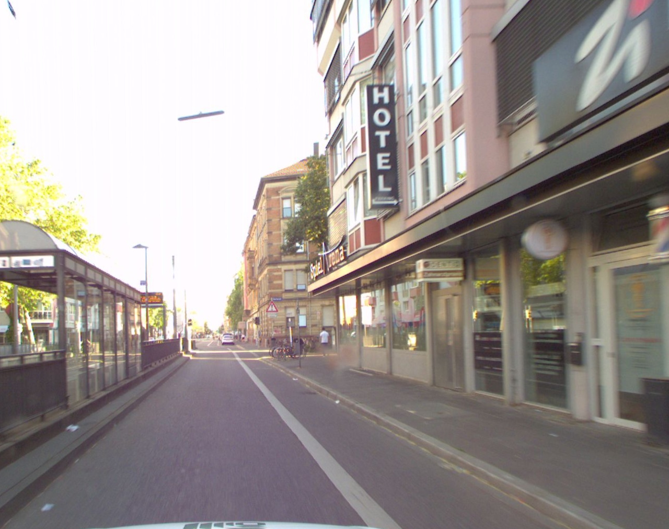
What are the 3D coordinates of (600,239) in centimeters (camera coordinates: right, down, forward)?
(360, -26, 833)

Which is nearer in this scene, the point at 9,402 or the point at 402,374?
the point at 9,402

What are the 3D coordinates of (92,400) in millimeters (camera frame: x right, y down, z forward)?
(-4405, 2419, 8393)

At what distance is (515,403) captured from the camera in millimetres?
9695

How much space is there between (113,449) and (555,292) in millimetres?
7147

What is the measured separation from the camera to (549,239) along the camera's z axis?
8.44 metres

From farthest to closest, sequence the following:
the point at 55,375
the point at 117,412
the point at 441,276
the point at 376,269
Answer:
the point at 376,269 > the point at 441,276 > the point at 117,412 > the point at 55,375

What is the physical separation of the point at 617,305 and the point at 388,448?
3.57 m

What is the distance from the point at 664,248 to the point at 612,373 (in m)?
1.93

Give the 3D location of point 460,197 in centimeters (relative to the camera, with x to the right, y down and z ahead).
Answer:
(221, -117, 1052)

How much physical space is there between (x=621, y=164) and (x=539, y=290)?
337cm

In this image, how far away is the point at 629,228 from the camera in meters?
8.06

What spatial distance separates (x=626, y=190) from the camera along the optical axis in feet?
24.3

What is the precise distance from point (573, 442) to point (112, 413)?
694cm

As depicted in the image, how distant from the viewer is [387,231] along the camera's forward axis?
1642cm

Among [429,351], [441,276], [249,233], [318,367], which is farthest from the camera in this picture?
[249,233]

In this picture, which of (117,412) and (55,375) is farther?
(117,412)

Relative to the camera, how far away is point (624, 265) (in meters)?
7.65

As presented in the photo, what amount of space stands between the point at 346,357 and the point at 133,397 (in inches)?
472

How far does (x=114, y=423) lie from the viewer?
309 inches

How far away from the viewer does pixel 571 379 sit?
8452mm

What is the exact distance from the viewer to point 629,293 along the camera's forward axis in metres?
7.67

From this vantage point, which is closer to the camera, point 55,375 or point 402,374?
point 55,375
